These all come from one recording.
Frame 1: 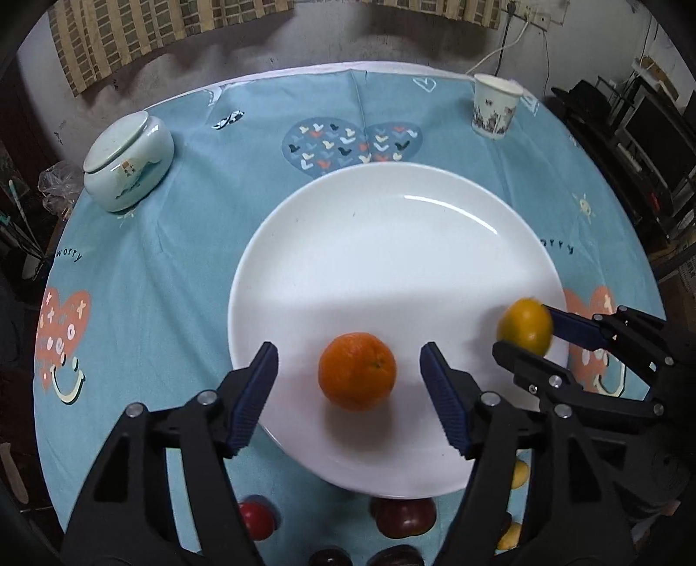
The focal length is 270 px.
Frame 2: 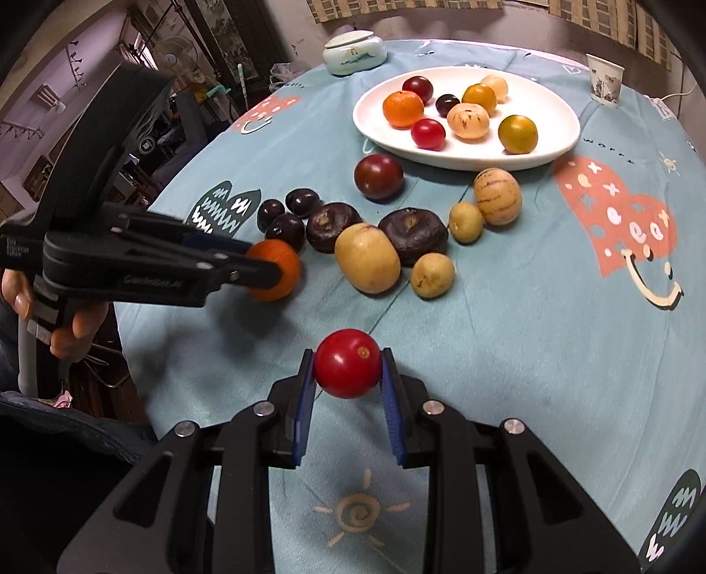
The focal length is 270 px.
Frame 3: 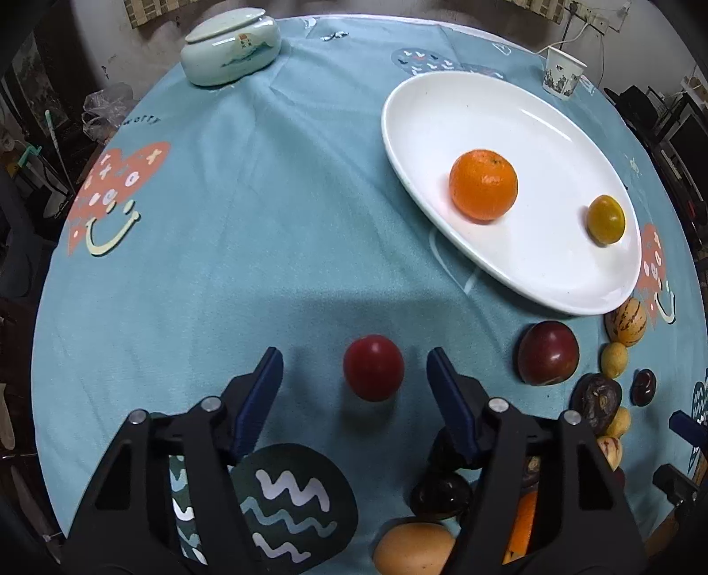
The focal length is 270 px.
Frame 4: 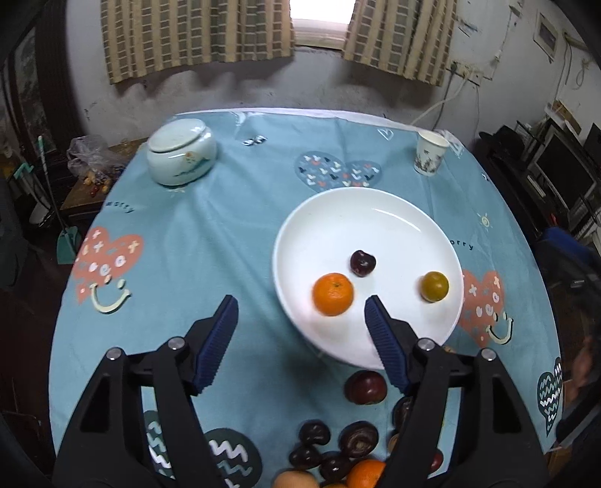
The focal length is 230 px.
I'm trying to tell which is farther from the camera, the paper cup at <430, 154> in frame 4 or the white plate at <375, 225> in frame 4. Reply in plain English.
The paper cup is farther.

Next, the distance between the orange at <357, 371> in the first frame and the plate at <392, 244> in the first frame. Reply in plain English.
11.7 cm or so.

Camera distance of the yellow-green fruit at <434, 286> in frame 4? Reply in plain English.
Estimated at 24.0 cm.

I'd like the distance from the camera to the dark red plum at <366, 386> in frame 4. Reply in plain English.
I'd estimate 18.4 cm.

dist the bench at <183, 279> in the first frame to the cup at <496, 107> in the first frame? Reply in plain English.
My estimate is 40.7 cm.

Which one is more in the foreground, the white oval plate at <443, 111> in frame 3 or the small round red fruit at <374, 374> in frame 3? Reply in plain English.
The small round red fruit, it seems.

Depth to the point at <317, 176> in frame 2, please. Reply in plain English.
It's roughly 26.5 cm from the lens.

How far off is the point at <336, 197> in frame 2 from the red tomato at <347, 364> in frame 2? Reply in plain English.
About 17.6 cm.

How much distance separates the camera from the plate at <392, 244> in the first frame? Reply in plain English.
It's 21.6 cm away.

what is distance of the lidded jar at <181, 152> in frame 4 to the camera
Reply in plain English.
31.7 cm or so.

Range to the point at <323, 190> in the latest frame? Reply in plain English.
Maybe 37.9 cm.

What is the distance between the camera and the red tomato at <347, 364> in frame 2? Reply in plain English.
Looks like 10.5 cm.

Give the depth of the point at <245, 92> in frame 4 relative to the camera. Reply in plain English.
That's 88.1 cm.

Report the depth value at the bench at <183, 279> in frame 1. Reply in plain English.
The depth is 20.0 cm.

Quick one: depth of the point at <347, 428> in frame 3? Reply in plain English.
Roughly 12.5 cm from the viewpoint.

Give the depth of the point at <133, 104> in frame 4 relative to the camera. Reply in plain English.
The camera is 80.5 cm from the point at <133, 104> in frame 4.

